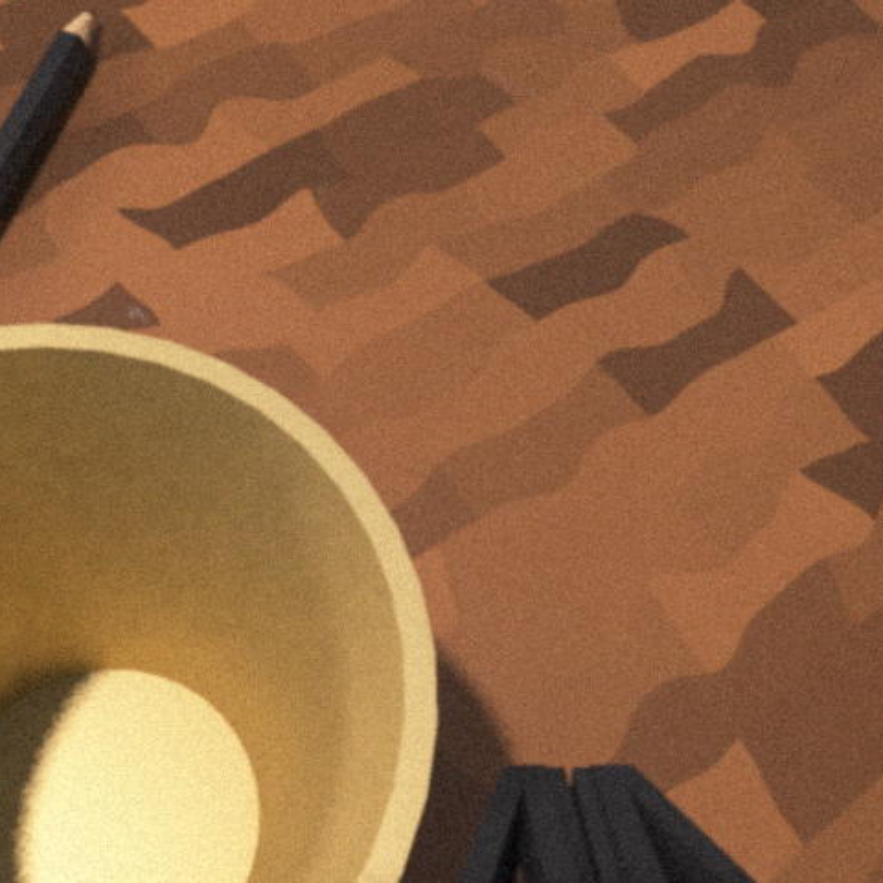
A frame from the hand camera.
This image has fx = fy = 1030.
Prompt: How far must you still advance to be level with the cup, in meters?
Response: Around 0.048 meters.

Prompt: Which of the spot at pixel x=499, y=276 and the spot at pixel x=742, y=685 sits nearer to my fingertips?
Response: The spot at pixel x=742, y=685.

Prompt: For alignment with the cup, is a left correction of the hand required? Return a boolean.
Response: True

